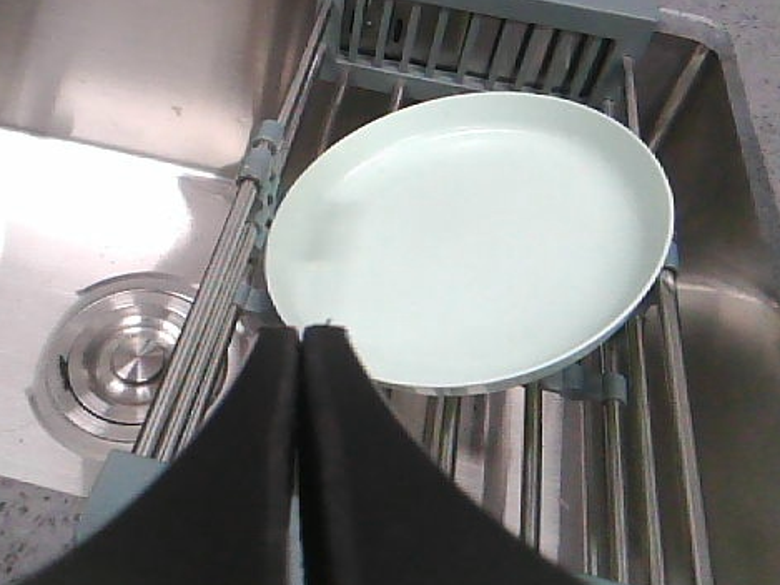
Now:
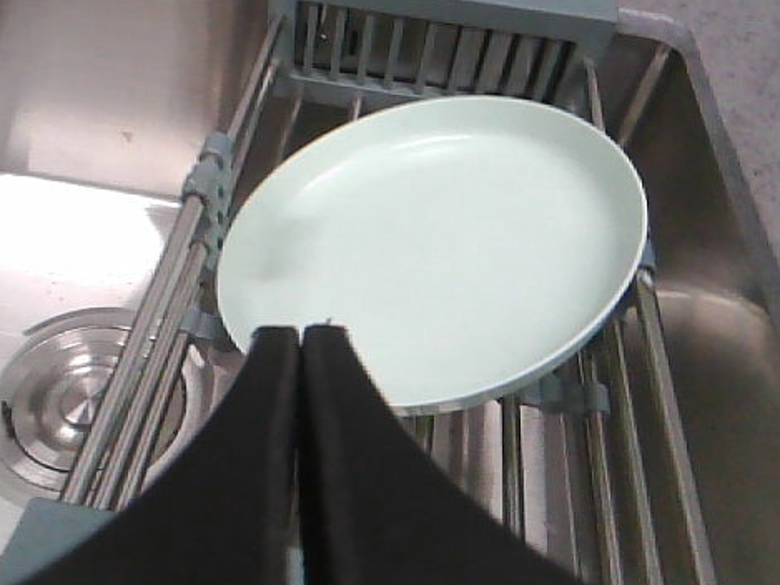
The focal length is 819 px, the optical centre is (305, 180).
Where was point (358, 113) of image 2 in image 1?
[400, 101]
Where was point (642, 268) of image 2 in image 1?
[666, 269]
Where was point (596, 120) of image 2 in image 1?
[631, 118]
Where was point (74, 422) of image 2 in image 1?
[123, 378]
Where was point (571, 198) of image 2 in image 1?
[602, 196]
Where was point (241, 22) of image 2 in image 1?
[291, 6]
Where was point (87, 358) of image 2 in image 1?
[137, 319]
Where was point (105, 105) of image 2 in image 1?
[156, 79]
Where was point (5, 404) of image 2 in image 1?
[62, 358]
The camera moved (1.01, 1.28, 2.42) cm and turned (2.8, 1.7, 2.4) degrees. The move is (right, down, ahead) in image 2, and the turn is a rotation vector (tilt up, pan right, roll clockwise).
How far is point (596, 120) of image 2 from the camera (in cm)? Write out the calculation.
Match in image 1: (631, 118)
Lens distortion: small
With the camera's turn undone = (631, 118) rotated by (-2.8, -1.7, -2.4) degrees = (600, 146)
Shift in y = 146 − 120 = 26 px
Pixels from centre = 146 − 180 = -34 px
Depth = (focal length × move down − pixels from centre × move ahead) ÷ shift = (819 × 1.28 − (-34) × 2.42) ÷ 26 = (1048.32 − (-82.28)) ÷ 26 = 1130.6 ÷ 26 = 43.5 cm
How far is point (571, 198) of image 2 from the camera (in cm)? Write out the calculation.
Match in image 1: (602, 196)
Lens distortion: small
With the camera's turn undone = (602, 196) rotated by (-2.8, -1.7, -2.4) degrees = (577, 224)
Shift in y = 224 − 198 = 26 px
Pixels from centre = 224 − 180 = 44 px
Depth = (focal length × move down − pixels from centre × move ahead) ÷ shift = (819 × 1.28 − 44 × 2.42) ÷ 26 = (1048.32 − 106.48) ÷ 26 = 941.84 ÷ 26 = 36.2 cm
